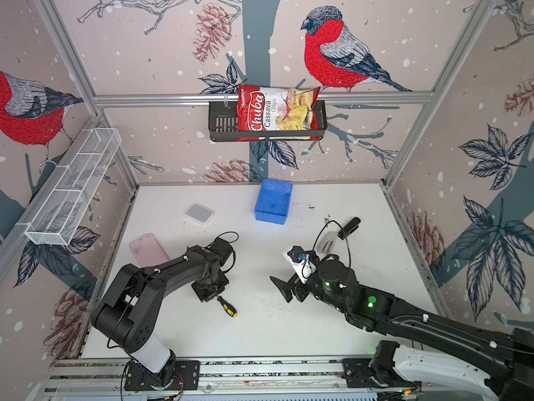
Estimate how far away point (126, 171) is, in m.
1.193
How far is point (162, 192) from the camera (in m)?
1.223
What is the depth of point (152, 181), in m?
1.258
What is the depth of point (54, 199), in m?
0.733
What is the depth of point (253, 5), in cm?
77.2
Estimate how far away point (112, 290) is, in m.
0.476
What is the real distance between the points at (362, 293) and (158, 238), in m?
0.744
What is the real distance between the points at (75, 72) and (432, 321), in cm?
115.1
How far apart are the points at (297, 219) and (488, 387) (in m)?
0.722
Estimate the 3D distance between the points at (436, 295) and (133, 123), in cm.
127.6
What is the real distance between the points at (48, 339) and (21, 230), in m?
0.341
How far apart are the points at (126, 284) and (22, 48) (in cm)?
81.0
